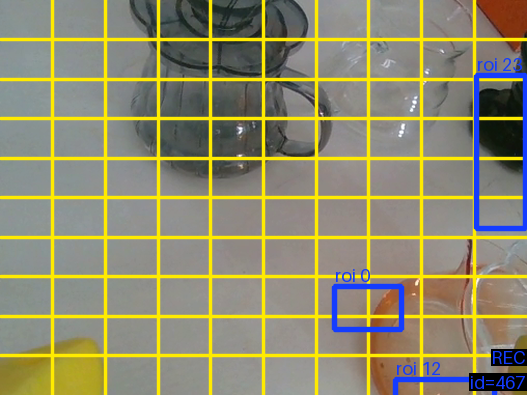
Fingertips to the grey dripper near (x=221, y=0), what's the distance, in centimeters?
17

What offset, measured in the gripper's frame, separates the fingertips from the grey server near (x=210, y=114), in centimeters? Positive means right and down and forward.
[-6, -2, 17]

